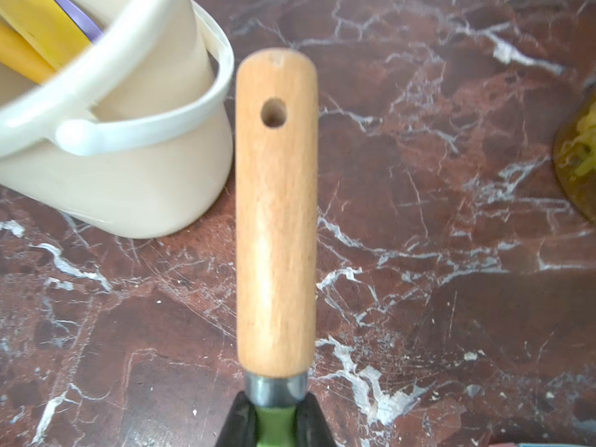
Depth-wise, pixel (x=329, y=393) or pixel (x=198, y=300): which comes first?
Pixel (x=329, y=393).

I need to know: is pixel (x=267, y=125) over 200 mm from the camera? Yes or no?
No.

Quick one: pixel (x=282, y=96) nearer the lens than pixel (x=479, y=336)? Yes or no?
Yes.

